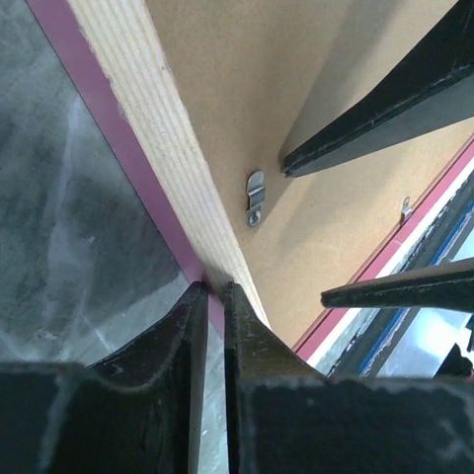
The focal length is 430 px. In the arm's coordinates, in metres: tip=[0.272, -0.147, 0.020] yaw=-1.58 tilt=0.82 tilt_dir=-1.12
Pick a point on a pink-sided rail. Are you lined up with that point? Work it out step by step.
Pink-sided rail: pixel (312, 340)
Where the gripper would land, going straight down: (187, 269)
Offset right in the image ≈ 0.075 m
Offset up in the image ≈ -0.081 m
Image right, in the arm's axes = (cos(yaw), sin(yaw)) = (cos(-1.58), sin(-1.58)) = (-0.009, -1.000)
Image up, in the arm's axes = (-sin(yaw), cos(yaw)) = (1.000, -0.009)
Move = offset right * image right + offset up * image up = 0.075 * (-0.009, -1.000) + (-0.081) * (1.000, -0.009) = (-0.082, -0.074) m
Goal = tip + move = (0.272, -0.147) + (-0.082, -0.074) = (0.190, -0.221) m
Length of the move = sqrt((-0.082)^2 + (-0.074)^2) = 0.110 m
Lined up (within 0.02 m)? 0.110 >= 0.02, so no
